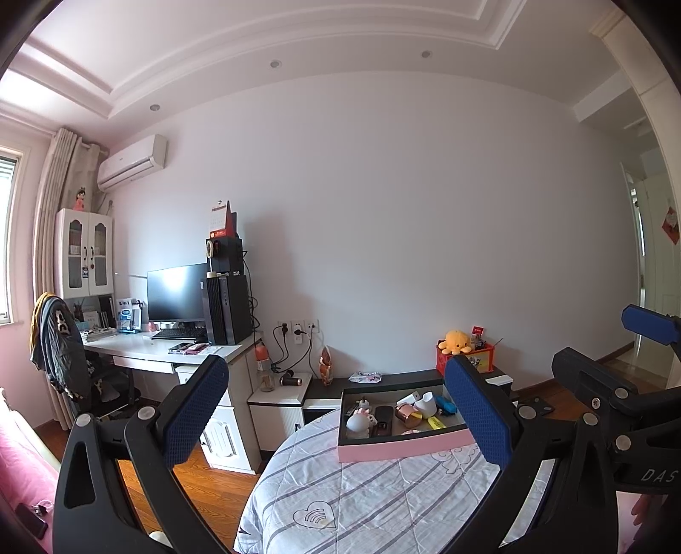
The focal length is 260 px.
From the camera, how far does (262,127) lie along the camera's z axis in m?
1.61

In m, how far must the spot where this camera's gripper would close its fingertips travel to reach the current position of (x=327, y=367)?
1.43

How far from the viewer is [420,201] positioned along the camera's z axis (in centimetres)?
155.0

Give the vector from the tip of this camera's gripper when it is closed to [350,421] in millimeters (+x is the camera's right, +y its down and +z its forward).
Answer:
(33, 253, 350)

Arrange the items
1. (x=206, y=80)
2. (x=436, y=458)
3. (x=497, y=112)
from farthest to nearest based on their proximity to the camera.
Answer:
1. (x=497, y=112)
2. (x=206, y=80)
3. (x=436, y=458)

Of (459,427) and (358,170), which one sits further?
(358,170)

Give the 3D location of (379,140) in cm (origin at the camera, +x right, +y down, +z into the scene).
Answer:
(30.0, -93.7, 156.0)

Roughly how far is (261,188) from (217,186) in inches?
13.87

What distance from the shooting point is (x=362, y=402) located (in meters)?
0.57

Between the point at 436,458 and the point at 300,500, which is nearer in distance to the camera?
the point at 300,500

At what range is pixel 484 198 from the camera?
151.8cm

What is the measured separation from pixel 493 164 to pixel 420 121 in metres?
0.61

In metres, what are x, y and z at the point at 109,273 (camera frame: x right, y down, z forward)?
(-2.001, -0.064, 1.686)

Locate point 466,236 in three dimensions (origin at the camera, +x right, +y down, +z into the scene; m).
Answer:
(0.856, -0.284, 1.532)

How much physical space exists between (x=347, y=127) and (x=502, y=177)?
1161 millimetres

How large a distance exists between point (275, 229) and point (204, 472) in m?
1.57

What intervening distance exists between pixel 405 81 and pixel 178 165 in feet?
6.22

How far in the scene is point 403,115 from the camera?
5.072 feet

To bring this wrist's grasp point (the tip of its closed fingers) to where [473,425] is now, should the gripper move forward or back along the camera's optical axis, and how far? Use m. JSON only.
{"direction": "back", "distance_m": 0.052}

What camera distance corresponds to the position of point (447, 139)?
1529 millimetres

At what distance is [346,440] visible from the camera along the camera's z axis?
428mm

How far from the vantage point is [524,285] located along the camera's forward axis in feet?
4.93

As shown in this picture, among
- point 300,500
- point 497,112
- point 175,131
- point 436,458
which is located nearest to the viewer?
point 300,500

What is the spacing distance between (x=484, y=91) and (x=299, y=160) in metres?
1.69

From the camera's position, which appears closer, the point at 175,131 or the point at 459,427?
the point at 459,427

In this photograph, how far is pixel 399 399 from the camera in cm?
64.2

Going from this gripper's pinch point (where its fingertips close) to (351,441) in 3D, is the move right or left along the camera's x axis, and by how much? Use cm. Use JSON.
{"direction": "right", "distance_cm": 3.2}
